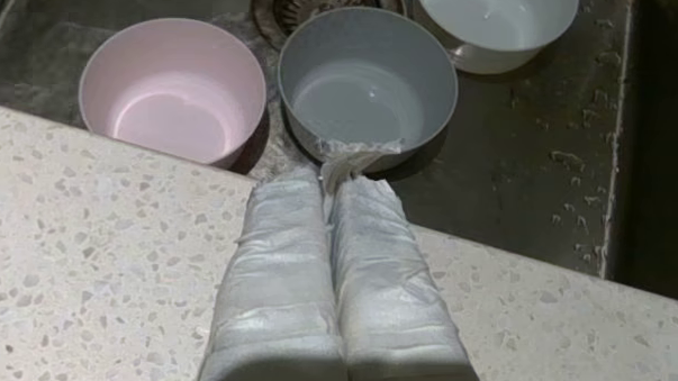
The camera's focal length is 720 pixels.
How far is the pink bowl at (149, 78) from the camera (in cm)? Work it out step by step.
Real size ≈ 12.6 cm
Opposite edges: (87, 61), (264, 109)
Size in pixels = √((264 - 87)² + (109 - 61)²) = 183 px
Distance from the camera = focal length · real size / size in pixels = 720 · 12.6 / 183 = 49.6 cm
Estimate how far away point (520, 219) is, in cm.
48.0
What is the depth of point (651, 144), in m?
0.470
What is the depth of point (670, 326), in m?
0.233
